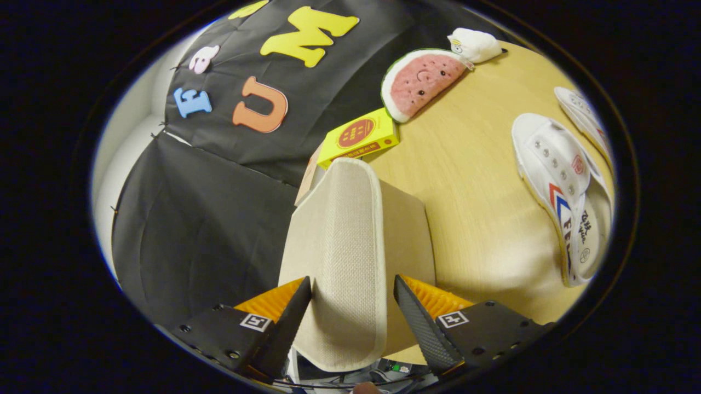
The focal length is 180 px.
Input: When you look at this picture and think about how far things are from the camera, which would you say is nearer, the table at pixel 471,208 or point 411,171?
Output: the table at pixel 471,208
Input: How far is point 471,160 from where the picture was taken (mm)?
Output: 240 millimetres
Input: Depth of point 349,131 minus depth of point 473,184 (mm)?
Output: 295 millimetres
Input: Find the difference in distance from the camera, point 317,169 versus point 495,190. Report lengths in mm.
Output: 392 millimetres
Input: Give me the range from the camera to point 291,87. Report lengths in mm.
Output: 570 millimetres
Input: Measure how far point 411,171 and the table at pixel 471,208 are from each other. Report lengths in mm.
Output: 177 millimetres
